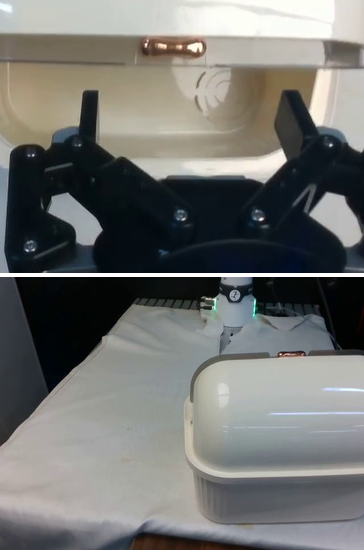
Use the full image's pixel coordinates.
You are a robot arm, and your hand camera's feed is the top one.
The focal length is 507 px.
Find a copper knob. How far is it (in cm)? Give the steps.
Location: (175, 47)
Opposite edges: (140, 45), (205, 48)
Size in pixels = √((205 − 140)² + (48 − 45)²) = 65 px
Actual size ≈ 4.3 cm
Depth = focal length × actual size / size in pixels = 507 × 4.3 / 65 = 33.5 cm
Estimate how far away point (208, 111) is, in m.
0.61
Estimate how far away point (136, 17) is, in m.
0.33
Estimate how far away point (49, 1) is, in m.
0.33
